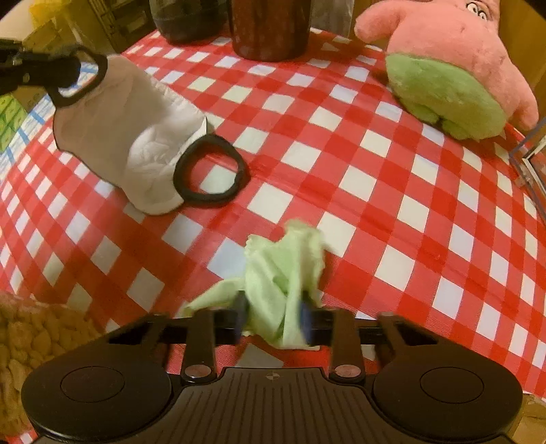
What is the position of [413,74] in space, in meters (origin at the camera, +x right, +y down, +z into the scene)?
(0.140, -0.159, 0.187)

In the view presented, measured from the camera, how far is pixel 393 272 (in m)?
0.170

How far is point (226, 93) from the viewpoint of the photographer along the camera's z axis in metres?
0.253

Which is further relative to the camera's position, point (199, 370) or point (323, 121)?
point (323, 121)

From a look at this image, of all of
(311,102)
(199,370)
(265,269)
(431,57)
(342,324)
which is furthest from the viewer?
(311,102)

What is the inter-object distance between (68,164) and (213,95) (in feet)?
0.633

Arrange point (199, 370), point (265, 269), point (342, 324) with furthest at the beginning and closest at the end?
point (265, 269), point (342, 324), point (199, 370)

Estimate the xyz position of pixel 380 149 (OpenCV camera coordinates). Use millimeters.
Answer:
(101, -81, 214)

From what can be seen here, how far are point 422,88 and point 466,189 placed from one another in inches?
4.28

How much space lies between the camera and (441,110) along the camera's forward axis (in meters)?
0.199

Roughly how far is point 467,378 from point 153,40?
556 millimetres

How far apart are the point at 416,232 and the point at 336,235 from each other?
0.069 metres

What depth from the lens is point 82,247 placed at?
7.29 inches

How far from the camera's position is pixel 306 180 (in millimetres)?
202

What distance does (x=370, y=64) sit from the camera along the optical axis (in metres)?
0.274

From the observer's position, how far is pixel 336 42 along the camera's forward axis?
11.97 inches

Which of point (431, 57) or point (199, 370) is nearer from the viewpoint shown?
point (199, 370)

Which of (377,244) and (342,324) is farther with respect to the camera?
(377,244)

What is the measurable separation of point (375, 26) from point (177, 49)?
297 millimetres

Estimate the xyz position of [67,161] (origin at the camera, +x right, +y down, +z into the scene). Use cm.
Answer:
(-24.8, -9.0, 22.5)

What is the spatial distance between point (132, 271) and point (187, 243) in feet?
0.168

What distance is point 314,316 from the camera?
0.100 metres

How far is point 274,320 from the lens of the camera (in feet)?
0.429
